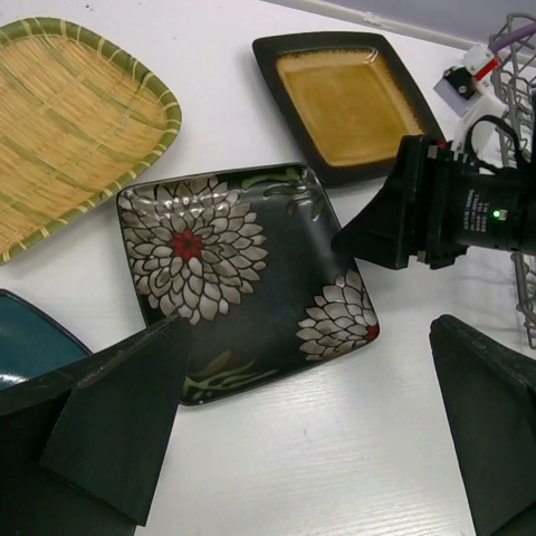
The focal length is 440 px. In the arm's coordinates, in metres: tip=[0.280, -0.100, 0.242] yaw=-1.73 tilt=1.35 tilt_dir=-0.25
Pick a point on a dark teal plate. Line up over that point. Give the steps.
Dark teal plate: at (16, 343)
Going straight down, the gripper lands at: (219, 411)
Error right in the picture ≈ -0.145 m
Error up in the picture ≈ 0.037 m
Picture right, in the arm's axes = (cos(yaw), sin(yaw)) = (cos(-1.73), sin(-1.73)) = (-0.159, -0.987)
Picture up, in the arm's axes = (-sin(yaw), cos(yaw)) = (0.987, -0.159)
Move = error right · picture right + error up · picture up = -0.145 · (-0.159, -0.987) + 0.037 · (0.987, -0.159) = (0.060, 0.137) m
New position = tip + move = (0.280, -0.100) + (0.060, 0.137) = (0.340, 0.037) m
Distance to move = √(0.060² + 0.137²) = 0.150 m
Lined up to begin with (within 0.02 m)? 0.150 ≥ 0.02, so no
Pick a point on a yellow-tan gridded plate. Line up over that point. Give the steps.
Yellow-tan gridded plate: at (70, 117)
Going straight down, the gripper lands at: (219, 411)
Error right in the picture ≈ -0.154 m
Error up in the picture ≈ 0.235 m
Picture right, in the arm's axes = (cos(yaw), sin(yaw)) = (cos(-1.73), sin(-1.73)) = (-0.159, -0.987)
Picture up, in the arm's axes = (-sin(yaw), cos(yaw)) = (0.987, -0.159)
Move = error right · picture right + error up · picture up = -0.154 · (-0.159, -0.987) + 0.235 · (0.987, -0.159) = (0.256, 0.115) m
New position = tip + move = (0.280, -0.100) + (0.256, 0.115) = (0.536, 0.015) m
Distance to move = √(0.256² + 0.115²) = 0.281 m
Lined up to begin with (within 0.02 m)? 0.281 ≥ 0.02, so no
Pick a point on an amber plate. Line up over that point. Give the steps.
Amber plate: at (348, 97)
Going straight down, the gripper lands at: (219, 411)
Error right in the picture ≈ 0.112 m
Error up in the picture ≈ 0.359 m
Picture right, in the arm's axes = (cos(yaw), sin(yaw)) = (cos(-1.73), sin(-1.73)) = (-0.159, -0.987)
Picture up, in the arm's axes = (-sin(yaw), cos(yaw)) = (0.987, -0.159)
Move = error right · picture right + error up · picture up = 0.112 · (-0.159, -0.987) + 0.359 · (0.987, -0.159) = (0.337, -0.168) m
New position = tip + move = (0.280, -0.100) + (0.337, -0.168) = (0.617, -0.268) m
Distance to move = √(0.337² + (-0.168)²) = 0.377 m
Lined up to begin with (within 0.02 m)? 0.377 ≥ 0.02, so no
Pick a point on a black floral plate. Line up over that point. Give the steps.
Black floral plate: at (229, 251)
Going straight down, the gripper lands at: (219, 411)
Error right in the picture ≈ -0.006 m, after correcting for the viewing angle (in raw pixels, the point is right of the landing spot)
Error up in the picture ≈ 0.137 m
Picture right, in the arm's axes = (cos(yaw), sin(yaw)) = (cos(-1.73), sin(-1.73)) = (-0.159, -0.987)
Picture up, in the arm's axes = (-sin(yaw), cos(yaw)) = (0.987, -0.159)
Move = error right · picture right + error up · picture up = -0.006 · (-0.159, -0.987) + 0.137 · (0.987, -0.159) = (0.136, -0.016) m
New position = tip + move = (0.280, -0.100) + (0.136, -0.016) = (0.416, -0.116) m
Distance to move = √(0.136² + (-0.016)²) = 0.137 m
Lined up to begin with (within 0.02 m)? 0.137 ≥ 0.02, so no
